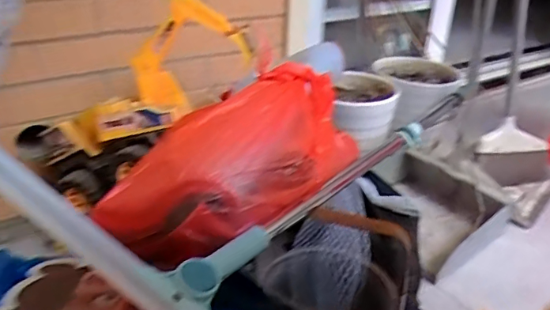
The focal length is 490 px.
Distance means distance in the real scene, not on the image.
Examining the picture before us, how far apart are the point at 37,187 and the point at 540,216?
3.290 ft

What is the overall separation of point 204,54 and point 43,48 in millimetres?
280

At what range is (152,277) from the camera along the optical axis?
404 millimetres

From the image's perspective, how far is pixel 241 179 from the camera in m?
0.487

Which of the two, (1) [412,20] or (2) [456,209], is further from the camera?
(1) [412,20]

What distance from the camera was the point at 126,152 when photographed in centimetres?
74.1

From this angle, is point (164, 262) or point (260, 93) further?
point (260, 93)

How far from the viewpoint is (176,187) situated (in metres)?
0.487

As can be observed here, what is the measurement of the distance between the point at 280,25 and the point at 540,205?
0.712 m

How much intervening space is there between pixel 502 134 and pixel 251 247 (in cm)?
80.9

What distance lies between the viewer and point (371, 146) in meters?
1.098

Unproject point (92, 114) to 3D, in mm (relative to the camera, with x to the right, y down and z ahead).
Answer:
(-279, -62, 747)

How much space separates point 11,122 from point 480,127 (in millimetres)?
1192

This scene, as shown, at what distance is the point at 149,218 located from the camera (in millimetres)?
500

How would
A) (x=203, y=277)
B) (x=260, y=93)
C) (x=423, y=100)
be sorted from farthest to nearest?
(x=423, y=100)
(x=260, y=93)
(x=203, y=277)

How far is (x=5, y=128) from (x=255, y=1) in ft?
1.761

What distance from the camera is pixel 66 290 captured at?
460 millimetres

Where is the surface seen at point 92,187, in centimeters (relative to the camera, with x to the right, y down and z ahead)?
(-29.5, 5.2, 79.1)

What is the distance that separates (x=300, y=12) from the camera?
1127 mm

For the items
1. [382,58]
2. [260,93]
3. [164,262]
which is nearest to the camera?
[164,262]

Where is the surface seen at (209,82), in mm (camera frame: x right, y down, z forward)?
(-136, -151, 1020)

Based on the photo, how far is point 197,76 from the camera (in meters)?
0.963
